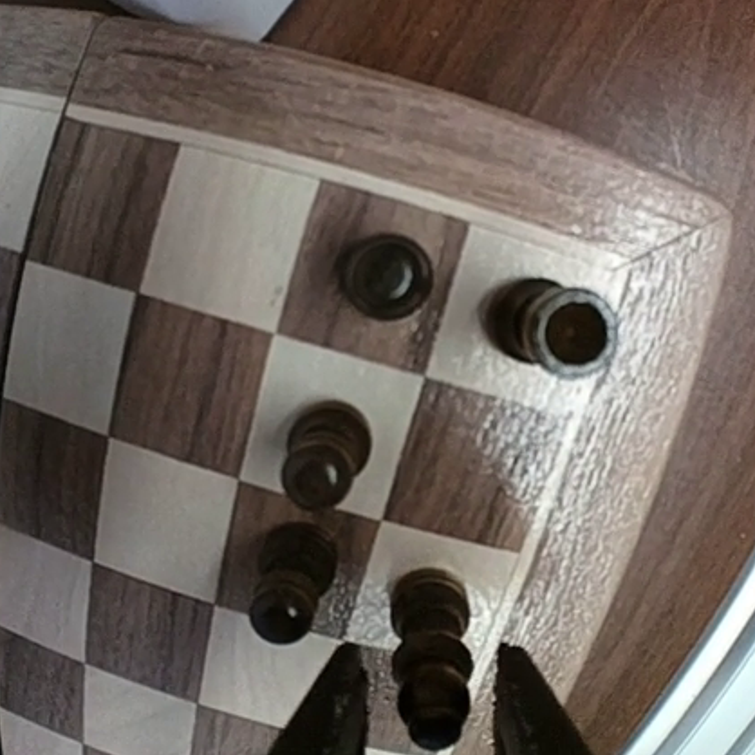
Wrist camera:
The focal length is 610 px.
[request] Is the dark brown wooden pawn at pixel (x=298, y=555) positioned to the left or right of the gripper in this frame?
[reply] left
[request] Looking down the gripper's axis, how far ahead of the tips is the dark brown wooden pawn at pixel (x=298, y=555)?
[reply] 0.021 meters
